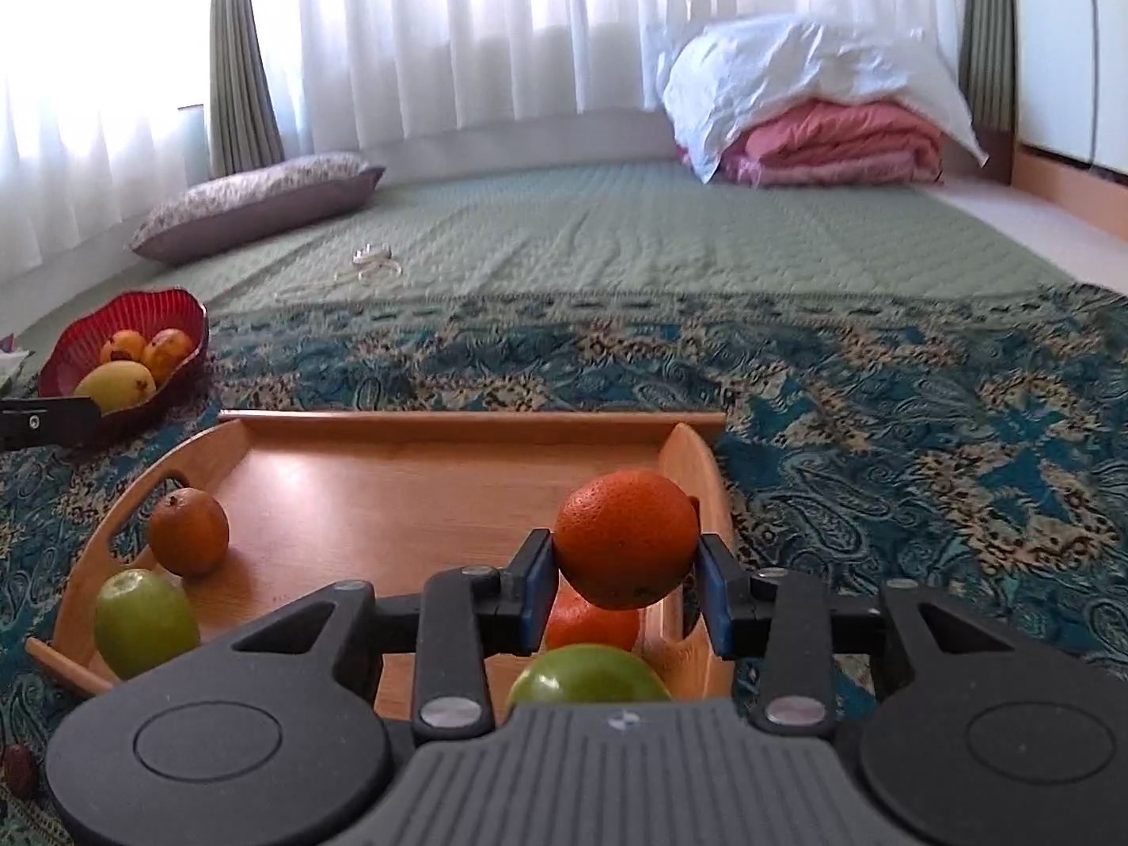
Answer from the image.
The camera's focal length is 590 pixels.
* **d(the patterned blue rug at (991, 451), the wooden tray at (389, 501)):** 15 in.
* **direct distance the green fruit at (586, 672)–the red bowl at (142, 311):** 27 in.
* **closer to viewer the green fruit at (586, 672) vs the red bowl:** The green fruit.
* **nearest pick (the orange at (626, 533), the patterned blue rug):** The orange.
